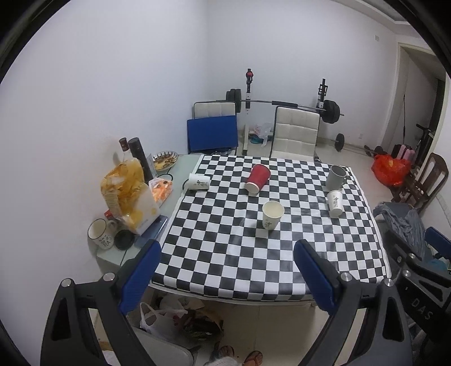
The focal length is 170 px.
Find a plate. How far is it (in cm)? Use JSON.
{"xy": [165, 160], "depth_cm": 90.9}
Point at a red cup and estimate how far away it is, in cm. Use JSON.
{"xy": [260, 173], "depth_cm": 71.1}
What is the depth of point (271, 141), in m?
2.442
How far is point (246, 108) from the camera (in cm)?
208.4
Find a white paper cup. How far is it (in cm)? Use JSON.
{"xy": [273, 210], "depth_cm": 55.4}
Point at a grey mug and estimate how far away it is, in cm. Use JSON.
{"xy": [335, 179], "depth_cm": 67.4}
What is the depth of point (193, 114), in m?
1.516
